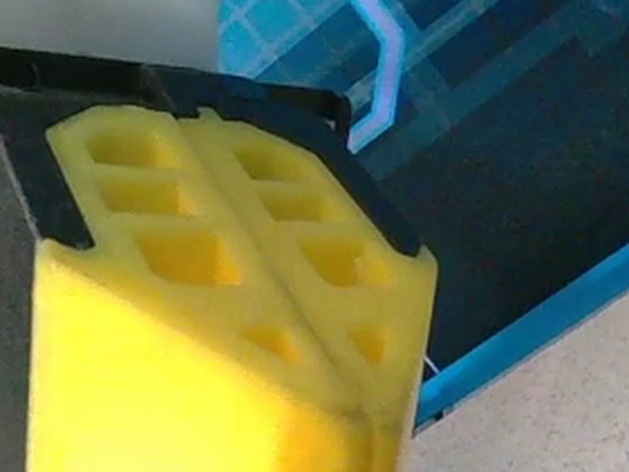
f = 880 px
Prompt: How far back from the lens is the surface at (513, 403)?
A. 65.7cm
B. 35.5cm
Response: A. 65.7cm

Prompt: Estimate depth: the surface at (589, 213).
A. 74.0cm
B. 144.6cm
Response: A. 74.0cm

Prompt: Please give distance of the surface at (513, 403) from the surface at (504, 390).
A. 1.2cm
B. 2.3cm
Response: B. 2.3cm

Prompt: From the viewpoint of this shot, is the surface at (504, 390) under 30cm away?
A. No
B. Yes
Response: A. No

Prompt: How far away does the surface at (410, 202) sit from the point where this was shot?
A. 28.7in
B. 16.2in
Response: A. 28.7in

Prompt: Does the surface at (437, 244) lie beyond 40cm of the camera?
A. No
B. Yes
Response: B. Yes

